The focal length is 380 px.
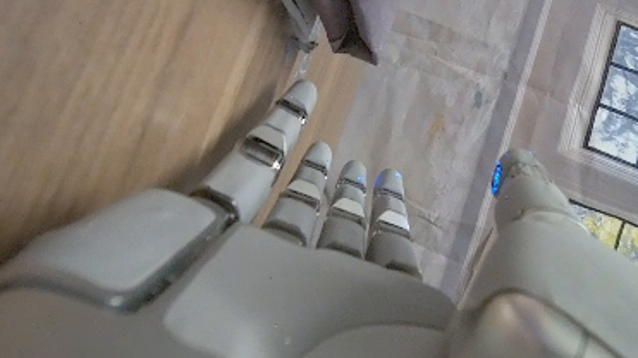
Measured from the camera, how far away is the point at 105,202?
0.347 feet

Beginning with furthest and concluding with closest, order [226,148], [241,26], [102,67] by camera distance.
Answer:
[226,148] → [241,26] → [102,67]

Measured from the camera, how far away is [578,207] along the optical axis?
0.42m

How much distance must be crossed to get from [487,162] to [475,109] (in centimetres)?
6.4

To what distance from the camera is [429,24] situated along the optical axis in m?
0.48

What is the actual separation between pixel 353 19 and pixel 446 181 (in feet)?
1.07

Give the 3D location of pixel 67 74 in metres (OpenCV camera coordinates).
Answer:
(-0.048, -0.019, 0.082)

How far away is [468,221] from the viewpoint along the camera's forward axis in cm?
43.9

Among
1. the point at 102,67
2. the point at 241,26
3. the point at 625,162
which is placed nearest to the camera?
the point at 102,67

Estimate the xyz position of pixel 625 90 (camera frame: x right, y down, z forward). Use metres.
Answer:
(0.384, -0.103, 0.428)

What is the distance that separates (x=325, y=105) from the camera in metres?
0.33

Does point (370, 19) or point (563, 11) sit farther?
point (563, 11)

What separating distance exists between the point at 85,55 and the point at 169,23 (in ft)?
0.09

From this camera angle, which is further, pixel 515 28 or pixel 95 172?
pixel 515 28

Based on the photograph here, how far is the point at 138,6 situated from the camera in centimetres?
9.2

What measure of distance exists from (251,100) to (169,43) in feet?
0.22

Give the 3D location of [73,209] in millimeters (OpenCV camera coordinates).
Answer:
(-55, 6, 96)

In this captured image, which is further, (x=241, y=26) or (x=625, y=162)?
(x=625, y=162)

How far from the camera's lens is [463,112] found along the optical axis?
0.46 metres

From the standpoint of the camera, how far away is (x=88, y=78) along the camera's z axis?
8.7cm

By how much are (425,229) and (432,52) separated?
21.0cm

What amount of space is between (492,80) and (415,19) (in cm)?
12.4

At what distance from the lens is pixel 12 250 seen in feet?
0.28
